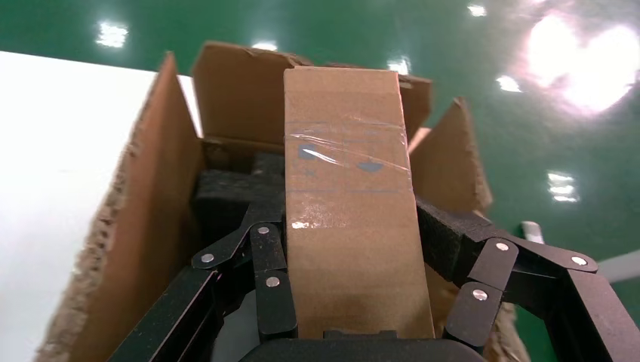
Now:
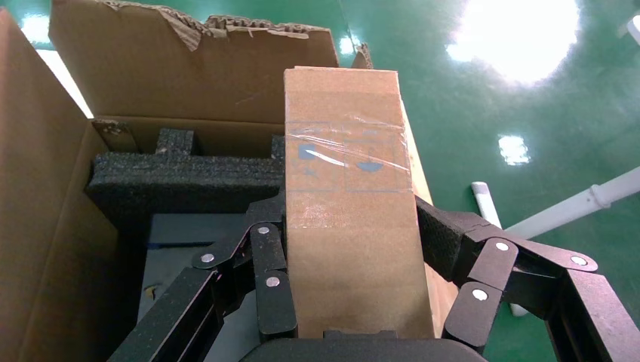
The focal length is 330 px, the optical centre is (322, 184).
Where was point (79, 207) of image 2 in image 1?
[186, 216]
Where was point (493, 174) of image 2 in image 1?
[545, 215]
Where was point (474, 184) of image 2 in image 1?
[524, 223]
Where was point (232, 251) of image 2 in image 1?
on the gripper
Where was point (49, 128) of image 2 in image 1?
[179, 148]
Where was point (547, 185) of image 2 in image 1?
[605, 233]
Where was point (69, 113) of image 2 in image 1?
[188, 135]
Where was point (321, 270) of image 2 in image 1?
moved
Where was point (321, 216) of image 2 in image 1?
moved
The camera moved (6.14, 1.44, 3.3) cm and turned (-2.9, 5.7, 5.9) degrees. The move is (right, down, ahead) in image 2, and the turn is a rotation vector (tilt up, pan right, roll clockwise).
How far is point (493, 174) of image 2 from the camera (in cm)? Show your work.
Same point in image 1: (545, 215)
Lens distortion: small
Without the rotation = (545, 215) rotated by (2.9, -5.7, -5.9) degrees = (501, 177)
Disparity in x = 501 - 493 = 8 px, too small to triangulate
Estimated depth ≈ 158.1 cm
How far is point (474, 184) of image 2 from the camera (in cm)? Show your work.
Same point in image 1: (524, 223)
Lens distortion: small
Without the rotation = (524, 223) rotated by (2.9, -5.7, -5.9) degrees = (483, 186)
Disparity in x = 483 - 474 = 9 px, too small to triangulate
Estimated depth ≈ 147.9 cm
